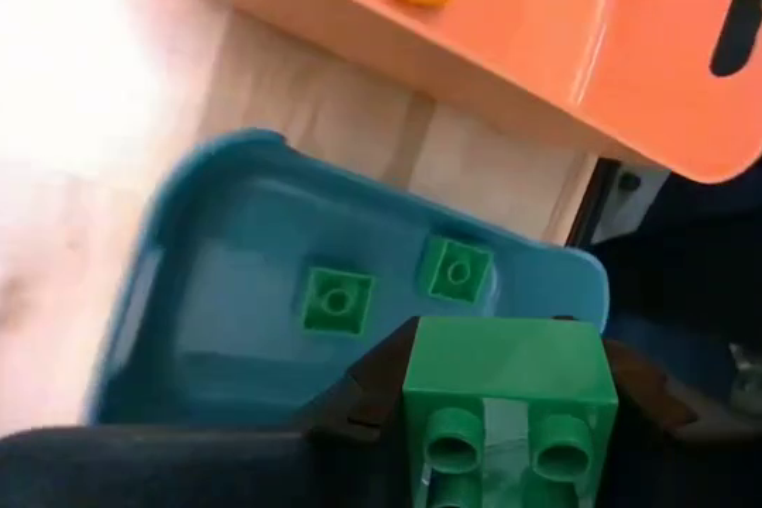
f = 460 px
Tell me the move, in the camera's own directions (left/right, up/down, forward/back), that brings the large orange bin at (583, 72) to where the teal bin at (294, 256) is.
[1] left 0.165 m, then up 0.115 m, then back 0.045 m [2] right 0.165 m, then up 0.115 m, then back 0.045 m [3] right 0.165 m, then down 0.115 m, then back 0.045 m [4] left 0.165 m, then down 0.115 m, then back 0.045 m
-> 4
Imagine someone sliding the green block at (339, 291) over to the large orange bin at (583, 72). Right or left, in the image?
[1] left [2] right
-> 2
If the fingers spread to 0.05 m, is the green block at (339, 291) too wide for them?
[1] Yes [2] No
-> 2
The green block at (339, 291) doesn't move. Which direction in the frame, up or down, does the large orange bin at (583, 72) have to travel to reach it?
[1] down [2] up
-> 1
